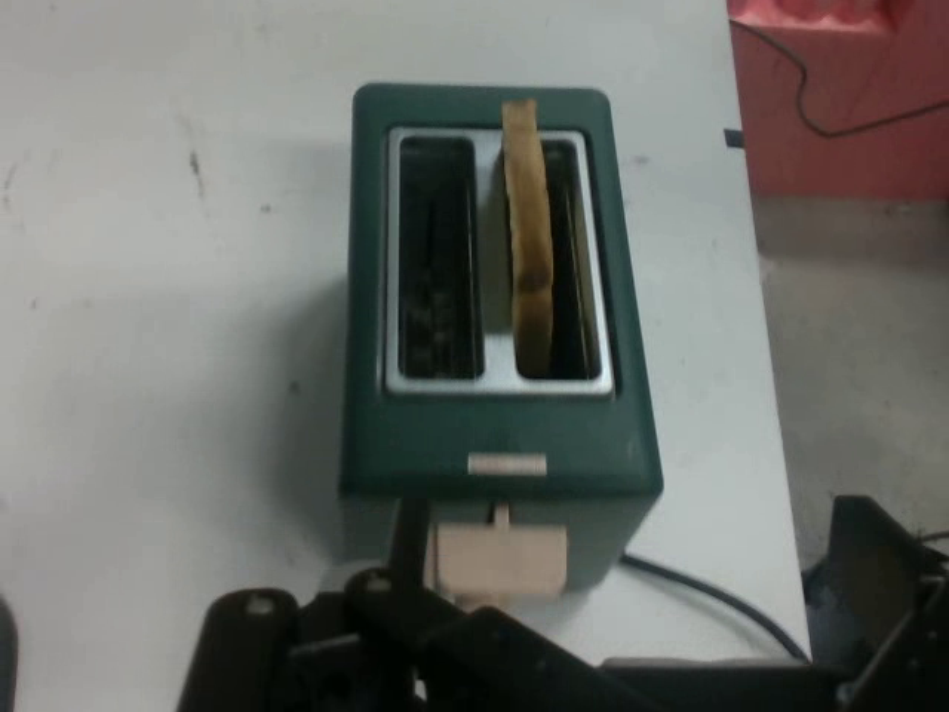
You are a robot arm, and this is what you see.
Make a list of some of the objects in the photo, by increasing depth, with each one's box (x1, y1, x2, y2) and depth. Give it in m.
1. bread slice: [503, 99, 553, 378], 0.342 m
2. green toaster: [340, 85, 663, 587], 0.348 m

